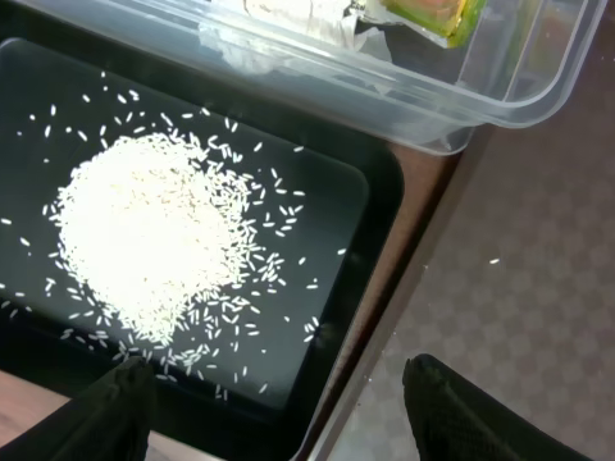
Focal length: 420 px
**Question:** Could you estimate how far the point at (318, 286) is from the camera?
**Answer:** about 10.1 inches

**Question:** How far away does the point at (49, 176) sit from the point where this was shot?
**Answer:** about 9.7 inches

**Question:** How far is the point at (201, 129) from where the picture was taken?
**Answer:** about 9.9 inches

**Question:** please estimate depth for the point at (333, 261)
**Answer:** about 10.1 inches

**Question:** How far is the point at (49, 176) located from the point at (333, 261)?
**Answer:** about 7.3 inches

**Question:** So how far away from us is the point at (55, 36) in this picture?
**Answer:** about 9.2 inches

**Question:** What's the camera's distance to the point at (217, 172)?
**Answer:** about 9.9 inches

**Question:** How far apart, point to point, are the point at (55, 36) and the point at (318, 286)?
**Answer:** about 8.5 inches

